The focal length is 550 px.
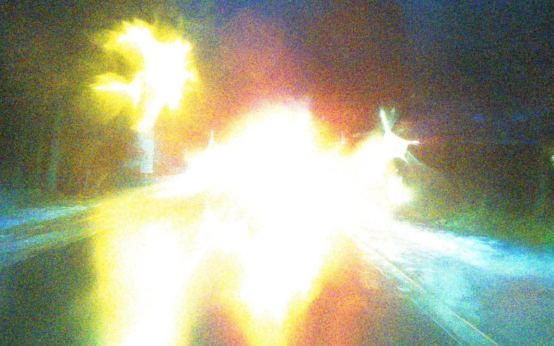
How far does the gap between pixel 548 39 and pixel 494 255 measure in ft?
41.7

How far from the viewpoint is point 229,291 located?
7.15 meters

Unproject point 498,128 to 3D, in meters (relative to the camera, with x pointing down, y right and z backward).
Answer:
(-1.71, 8.87, -22.14)

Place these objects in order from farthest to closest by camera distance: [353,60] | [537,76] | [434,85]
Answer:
[353,60], [434,85], [537,76]

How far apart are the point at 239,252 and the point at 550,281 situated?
5385 mm

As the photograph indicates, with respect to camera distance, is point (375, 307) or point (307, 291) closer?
point (375, 307)

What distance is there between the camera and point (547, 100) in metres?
22.2

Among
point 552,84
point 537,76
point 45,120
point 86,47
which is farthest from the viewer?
point 45,120

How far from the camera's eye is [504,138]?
22852 millimetres

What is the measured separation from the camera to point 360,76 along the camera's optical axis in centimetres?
4885

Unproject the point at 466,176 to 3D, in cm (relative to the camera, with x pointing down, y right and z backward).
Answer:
(13, 786, -2296)

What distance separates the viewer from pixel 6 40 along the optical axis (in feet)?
84.4

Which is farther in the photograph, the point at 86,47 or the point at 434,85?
the point at 434,85

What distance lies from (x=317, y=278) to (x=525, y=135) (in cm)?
1544

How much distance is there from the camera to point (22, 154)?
32173 mm

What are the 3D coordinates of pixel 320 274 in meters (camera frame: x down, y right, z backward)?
(1.50, 0.68, -8.56)

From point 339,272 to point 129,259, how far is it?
3661 millimetres

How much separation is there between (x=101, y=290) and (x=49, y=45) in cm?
2059

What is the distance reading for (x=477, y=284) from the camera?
23.8 ft

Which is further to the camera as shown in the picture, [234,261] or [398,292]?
[234,261]

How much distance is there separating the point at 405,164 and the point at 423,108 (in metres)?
2.58

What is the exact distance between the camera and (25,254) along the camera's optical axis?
10.2 meters

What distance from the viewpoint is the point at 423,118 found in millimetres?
25434
